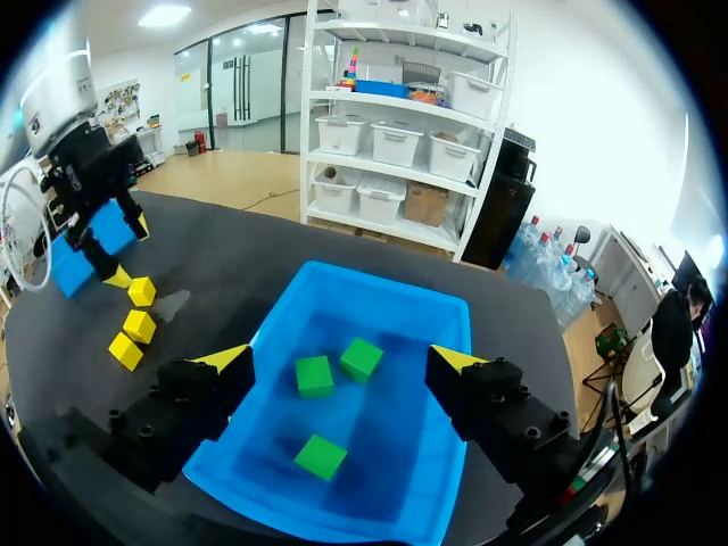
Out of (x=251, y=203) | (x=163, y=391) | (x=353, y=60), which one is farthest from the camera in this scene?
(x=251, y=203)

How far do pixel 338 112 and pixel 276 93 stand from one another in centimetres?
173.4

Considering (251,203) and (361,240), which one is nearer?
(361,240)

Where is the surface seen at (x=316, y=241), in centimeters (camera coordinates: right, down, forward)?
(-5.4, -3.9, 39.1)

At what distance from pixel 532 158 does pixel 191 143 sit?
14.305ft

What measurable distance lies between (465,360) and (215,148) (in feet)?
14.240

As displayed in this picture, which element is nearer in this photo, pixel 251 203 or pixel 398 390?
pixel 398 390

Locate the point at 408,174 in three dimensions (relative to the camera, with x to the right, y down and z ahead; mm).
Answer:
(330, -507, 1245)

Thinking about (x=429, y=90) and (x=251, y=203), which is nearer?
(x=429, y=90)

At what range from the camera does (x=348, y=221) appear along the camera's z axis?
1.571 meters

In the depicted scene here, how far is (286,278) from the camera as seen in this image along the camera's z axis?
1.061 ft

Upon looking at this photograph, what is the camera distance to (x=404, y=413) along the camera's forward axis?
0.631 feet

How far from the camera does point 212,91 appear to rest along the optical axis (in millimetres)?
2494

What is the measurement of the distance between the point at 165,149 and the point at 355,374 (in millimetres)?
4775

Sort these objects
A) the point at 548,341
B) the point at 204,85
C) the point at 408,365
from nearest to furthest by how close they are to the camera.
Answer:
the point at 408,365 < the point at 548,341 < the point at 204,85

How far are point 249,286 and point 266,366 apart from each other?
14.8 cm

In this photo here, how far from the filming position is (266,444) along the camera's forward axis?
6.26 inches

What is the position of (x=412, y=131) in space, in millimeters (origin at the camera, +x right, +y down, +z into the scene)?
(341, -729, 1129)

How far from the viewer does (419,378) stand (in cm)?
22.2

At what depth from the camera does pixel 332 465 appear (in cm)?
12.9

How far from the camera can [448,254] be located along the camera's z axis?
1.577 metres

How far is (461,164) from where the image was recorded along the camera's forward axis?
3.733 feet

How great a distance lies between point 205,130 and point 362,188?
3331 mm
